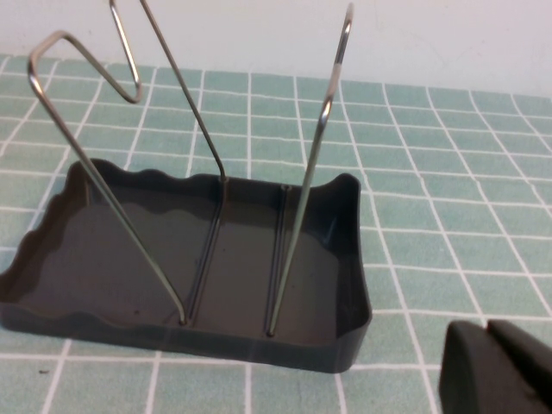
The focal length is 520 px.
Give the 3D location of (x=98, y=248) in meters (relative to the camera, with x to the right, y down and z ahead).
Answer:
(-0.133, 0.023, 0.398)

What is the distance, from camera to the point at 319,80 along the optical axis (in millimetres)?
673

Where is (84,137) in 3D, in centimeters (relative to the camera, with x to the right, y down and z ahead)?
(-18.6, -7.9, 51.4)

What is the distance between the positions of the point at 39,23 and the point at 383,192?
433mm

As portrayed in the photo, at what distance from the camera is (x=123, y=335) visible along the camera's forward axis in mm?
324

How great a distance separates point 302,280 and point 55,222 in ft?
0.641

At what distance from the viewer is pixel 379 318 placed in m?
0.377

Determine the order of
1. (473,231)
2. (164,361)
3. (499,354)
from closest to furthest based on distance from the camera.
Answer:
1. (499,354)
2. (164,361)
3. (473,231)

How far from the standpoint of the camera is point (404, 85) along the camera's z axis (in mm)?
699

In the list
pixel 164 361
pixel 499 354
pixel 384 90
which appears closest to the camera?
pixel 499 354

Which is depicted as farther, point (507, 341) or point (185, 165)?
point (185, 165)

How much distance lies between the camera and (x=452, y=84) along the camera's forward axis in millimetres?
711

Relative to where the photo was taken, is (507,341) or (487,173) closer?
(507,341)

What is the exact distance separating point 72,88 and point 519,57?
1.835 ft

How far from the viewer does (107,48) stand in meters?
0.628

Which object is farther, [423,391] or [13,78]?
[13,78]

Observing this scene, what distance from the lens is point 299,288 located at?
390 mm

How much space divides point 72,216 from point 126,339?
0.140m

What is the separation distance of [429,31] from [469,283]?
0.372 m

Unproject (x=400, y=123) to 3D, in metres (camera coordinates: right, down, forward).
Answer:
(0.149, -0.112, 0.620)

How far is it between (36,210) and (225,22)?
1.076 feet

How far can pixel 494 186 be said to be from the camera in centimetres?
53.8

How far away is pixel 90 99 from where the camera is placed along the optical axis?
1.876ft
